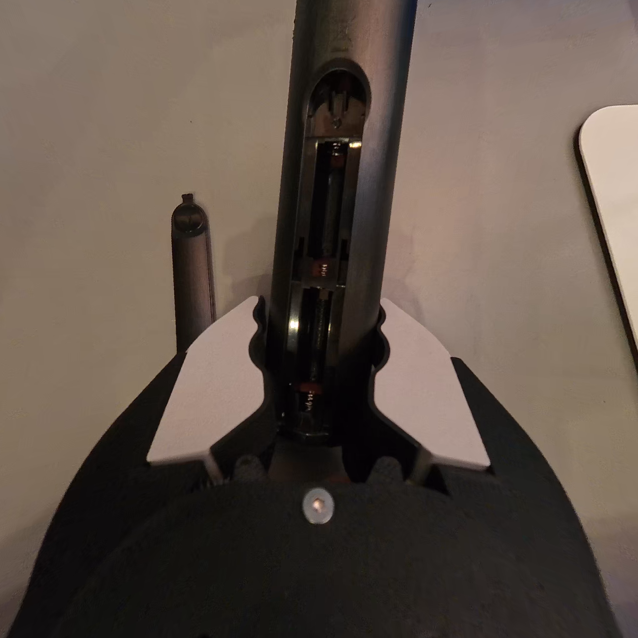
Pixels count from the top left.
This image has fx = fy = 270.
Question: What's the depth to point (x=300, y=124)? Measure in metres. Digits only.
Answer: 0.100

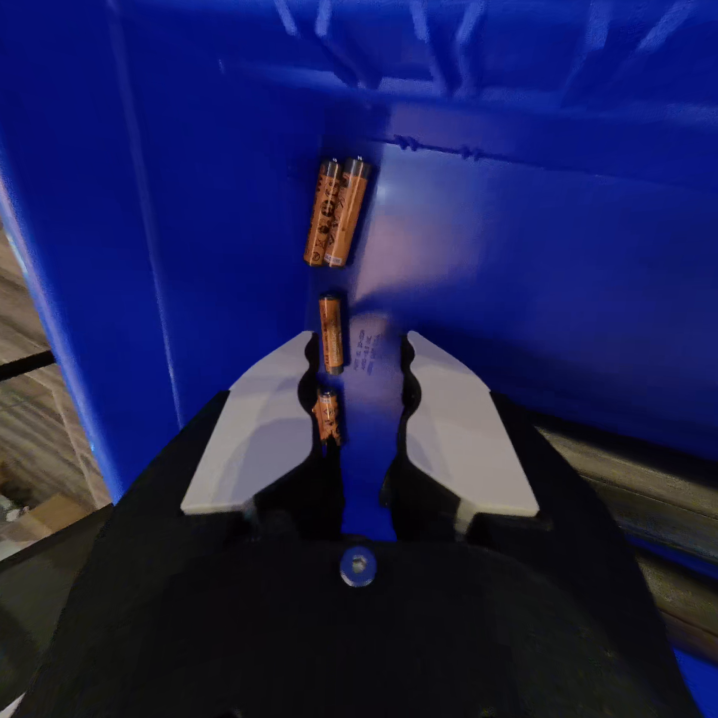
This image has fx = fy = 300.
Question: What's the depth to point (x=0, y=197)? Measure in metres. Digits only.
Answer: 0.058

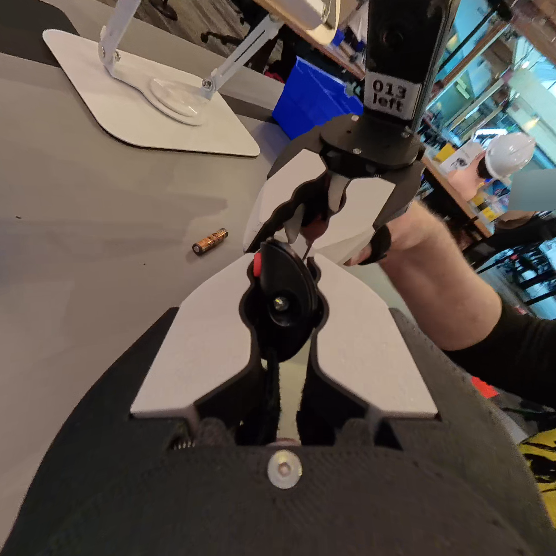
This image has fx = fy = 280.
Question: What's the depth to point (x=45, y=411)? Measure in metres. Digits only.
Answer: 0.145

